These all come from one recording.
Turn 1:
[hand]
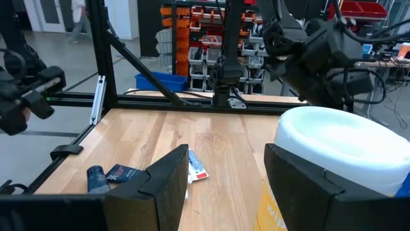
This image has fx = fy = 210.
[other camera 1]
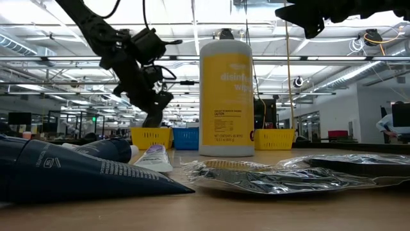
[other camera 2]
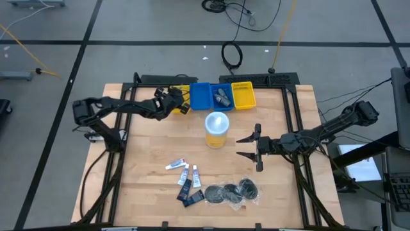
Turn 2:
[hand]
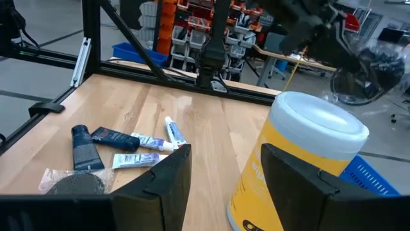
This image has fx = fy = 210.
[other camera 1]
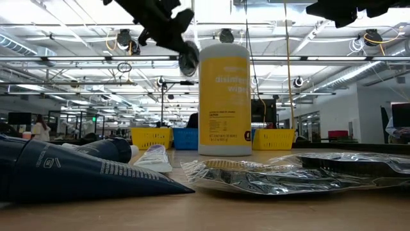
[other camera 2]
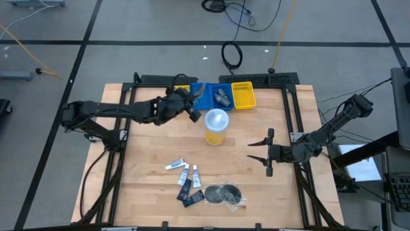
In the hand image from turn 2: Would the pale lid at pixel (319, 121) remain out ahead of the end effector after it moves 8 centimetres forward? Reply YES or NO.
YES.
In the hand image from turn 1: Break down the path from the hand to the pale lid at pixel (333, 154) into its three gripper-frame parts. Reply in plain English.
8.9 centimetres right, 2.8 centimetres down and 4.5 centimetres forward from the fingertips.
